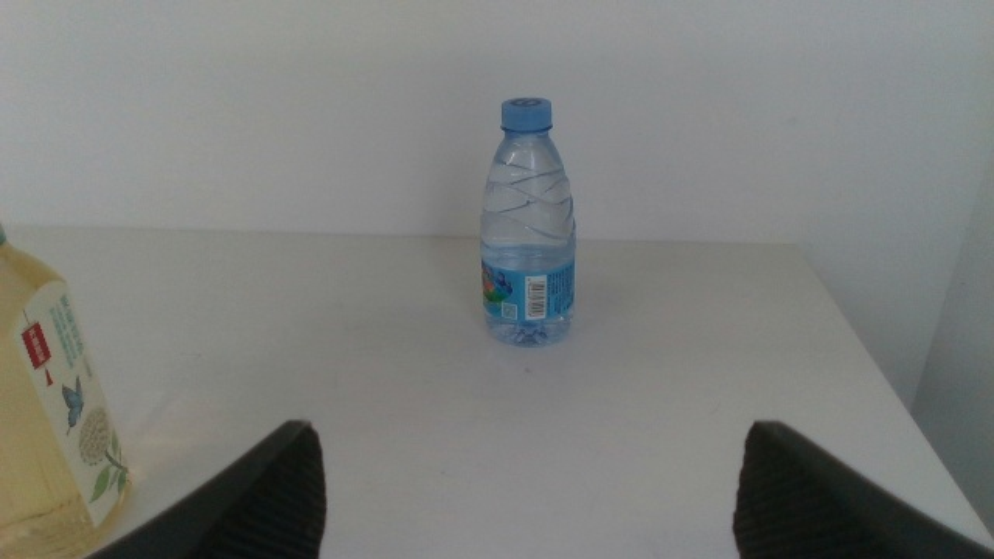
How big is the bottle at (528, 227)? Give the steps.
True size: about 16.7 cm
Edges: (528, 98), (528, 345)
Size in the image = 345 - 98 = 247 px
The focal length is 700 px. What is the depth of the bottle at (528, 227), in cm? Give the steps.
Depth = focal length * true size / size in the image = 700 * 16.7 / 247 = 47.3 cm
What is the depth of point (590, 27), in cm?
57.4
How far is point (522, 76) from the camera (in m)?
0.60
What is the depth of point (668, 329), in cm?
51.9
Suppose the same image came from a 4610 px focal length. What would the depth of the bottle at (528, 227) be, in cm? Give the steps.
Depth = focal length * true size / size in the image = 4610 * 16.7 / 247 = 311.7 cm
